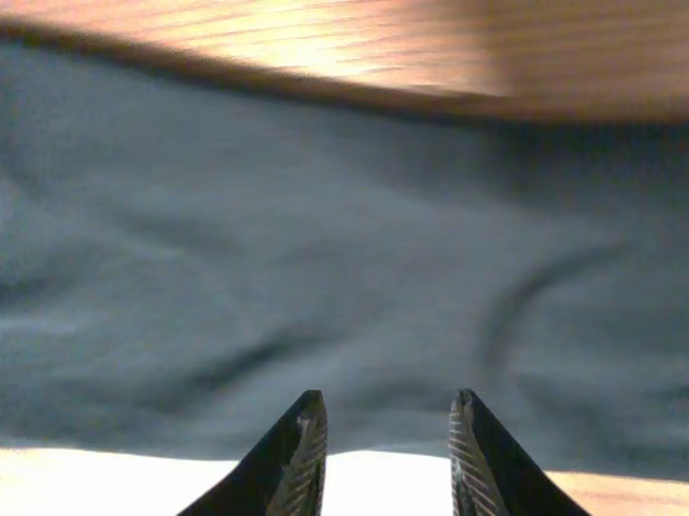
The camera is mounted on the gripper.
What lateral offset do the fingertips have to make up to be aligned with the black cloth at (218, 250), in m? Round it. 0.06 metres to the left
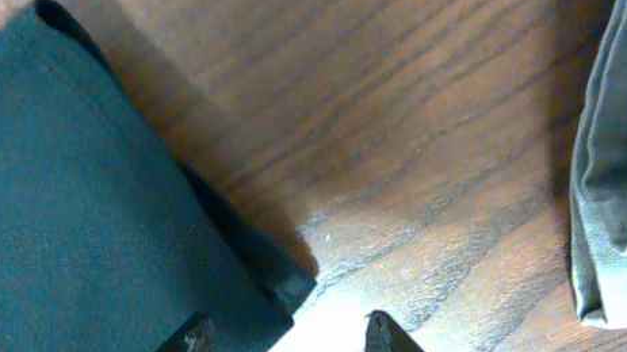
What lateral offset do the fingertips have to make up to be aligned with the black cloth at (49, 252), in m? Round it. 0.08 metres to the left
